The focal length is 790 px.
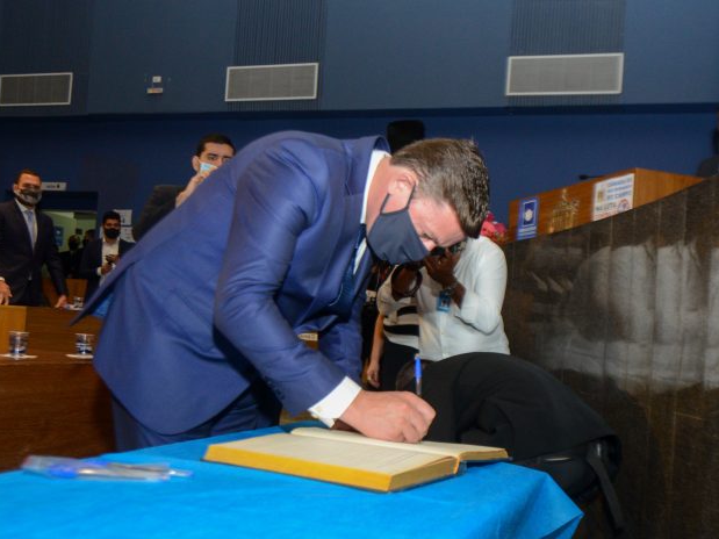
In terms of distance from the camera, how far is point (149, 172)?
31.5ft

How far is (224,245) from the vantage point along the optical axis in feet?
4.70

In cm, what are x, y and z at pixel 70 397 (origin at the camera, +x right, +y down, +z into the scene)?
(-109, 48, 296)

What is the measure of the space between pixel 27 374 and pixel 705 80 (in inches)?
255

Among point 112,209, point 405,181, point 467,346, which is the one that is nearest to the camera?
point 405,181

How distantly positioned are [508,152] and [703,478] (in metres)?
6.40

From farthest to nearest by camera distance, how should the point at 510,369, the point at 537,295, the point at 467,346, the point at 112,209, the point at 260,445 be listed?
the point at 112,209 > the point at 537,295 > the point at 467,346 > the point at 510,369 > the point at 260,445

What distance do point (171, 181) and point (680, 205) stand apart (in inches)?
314

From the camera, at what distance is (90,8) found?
31.4 feet

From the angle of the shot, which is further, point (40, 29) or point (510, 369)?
point (40, 29)

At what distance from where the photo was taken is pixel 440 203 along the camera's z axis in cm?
138

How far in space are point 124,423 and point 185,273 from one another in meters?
0.32

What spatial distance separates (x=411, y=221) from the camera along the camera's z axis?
4.60ft

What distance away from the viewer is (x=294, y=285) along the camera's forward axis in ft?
4.69

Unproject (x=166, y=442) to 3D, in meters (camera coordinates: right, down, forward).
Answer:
(-0.35, 0.31, 1.42)

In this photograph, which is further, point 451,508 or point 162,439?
point 162,439

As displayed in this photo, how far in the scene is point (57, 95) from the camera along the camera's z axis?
379 inches

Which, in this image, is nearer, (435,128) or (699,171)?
(699,171)

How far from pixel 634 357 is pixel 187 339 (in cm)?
162

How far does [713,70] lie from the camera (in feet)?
23.4

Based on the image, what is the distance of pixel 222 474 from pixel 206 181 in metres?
0.69

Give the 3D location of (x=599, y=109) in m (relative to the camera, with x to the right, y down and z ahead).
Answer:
(2.31, -1.53, 7.62)

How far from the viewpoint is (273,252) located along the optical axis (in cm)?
124
